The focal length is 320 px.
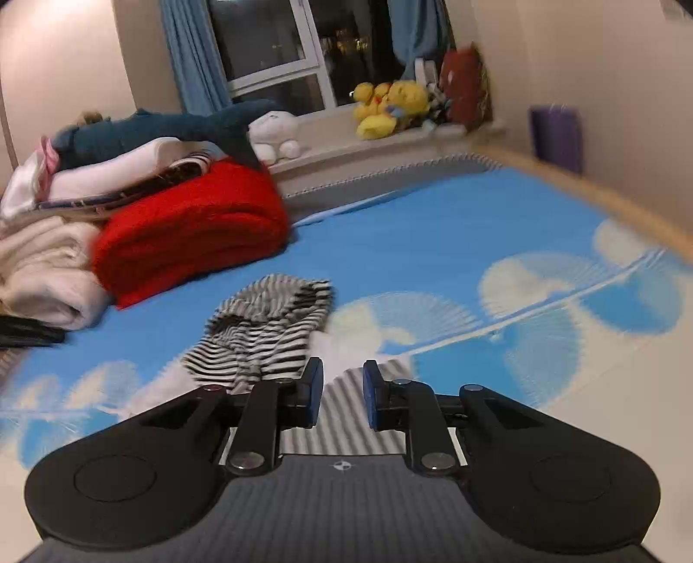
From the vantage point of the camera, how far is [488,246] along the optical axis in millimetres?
631

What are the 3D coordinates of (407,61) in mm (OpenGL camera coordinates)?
(358, 1250, -1422)

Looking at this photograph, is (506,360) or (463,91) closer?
(506,360)

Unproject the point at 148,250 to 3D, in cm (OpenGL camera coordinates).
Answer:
(-50.5, 10.4, -74.0)

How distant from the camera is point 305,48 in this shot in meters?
1.624

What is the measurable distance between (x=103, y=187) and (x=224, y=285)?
0.502 metres

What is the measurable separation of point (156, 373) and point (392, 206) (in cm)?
75.4

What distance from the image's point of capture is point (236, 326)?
58.1 cm

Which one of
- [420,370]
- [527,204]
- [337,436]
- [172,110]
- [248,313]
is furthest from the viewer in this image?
[172,110]

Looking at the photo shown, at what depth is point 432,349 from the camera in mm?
449

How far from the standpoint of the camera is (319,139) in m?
1.382

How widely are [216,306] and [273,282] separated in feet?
0.519

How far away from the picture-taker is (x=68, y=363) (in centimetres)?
63.9

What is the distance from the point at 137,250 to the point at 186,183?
0.744ft

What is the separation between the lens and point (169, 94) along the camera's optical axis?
1.317 m

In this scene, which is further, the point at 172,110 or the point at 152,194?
the point at 172,110

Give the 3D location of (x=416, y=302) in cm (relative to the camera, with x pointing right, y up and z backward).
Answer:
(12.8, -2.0, -54.5)

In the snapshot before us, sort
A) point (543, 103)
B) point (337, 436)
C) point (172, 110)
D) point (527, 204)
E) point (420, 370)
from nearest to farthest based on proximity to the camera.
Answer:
point (337, 436) < point (420, 370) < point (527, 204) < point (543, 103) < point (172, 110)

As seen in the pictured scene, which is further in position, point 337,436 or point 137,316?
point 137,316

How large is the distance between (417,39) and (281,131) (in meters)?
1.003

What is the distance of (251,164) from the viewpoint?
90.7 cm

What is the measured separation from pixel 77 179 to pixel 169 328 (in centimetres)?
61.8

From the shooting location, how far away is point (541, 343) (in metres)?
0.393
